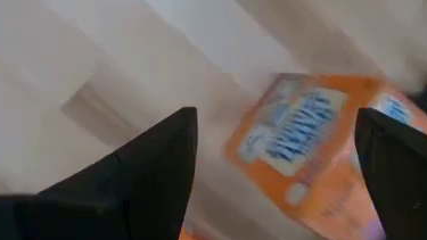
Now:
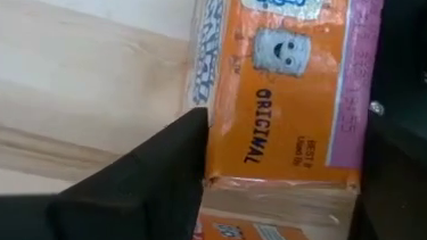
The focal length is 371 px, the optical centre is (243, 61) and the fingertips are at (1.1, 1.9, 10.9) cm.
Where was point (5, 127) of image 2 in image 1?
[102, 100]
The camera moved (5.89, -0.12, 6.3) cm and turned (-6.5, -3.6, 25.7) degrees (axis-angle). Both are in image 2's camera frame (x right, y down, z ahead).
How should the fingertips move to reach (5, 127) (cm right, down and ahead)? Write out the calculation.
Same point in image 1: (102, 100)
Lens distortion: small
Corrected for the turn = (102, 100) rotated by (6.5, 3.6, -25.7) degrees = (150, 109)
Parallax in x = 150 − 5 = 145 px
Pixels from centre = 150 − 243 = -93 px
Depth = (focal length × move right − pixels from centre × move ahead) ÷ parallax = (371 × 5.89 − (-93) × 6.3) ÷ 145 = (2185.19 − (-585.9)) ÷ 145 = 2771.09 ÷ 145 = 19.1 cm
Right of the camera ≈ -12.4 cm
Down from the camera ≈ 3.5 cm
Offset = (right, down, depth) − fingertips = (-12.4, 3.5, 19.1) − (1.1, 1.9, 10.9) = (-13.5, 1.6, 8.2) cm
Is that point where the fingertips would close? no
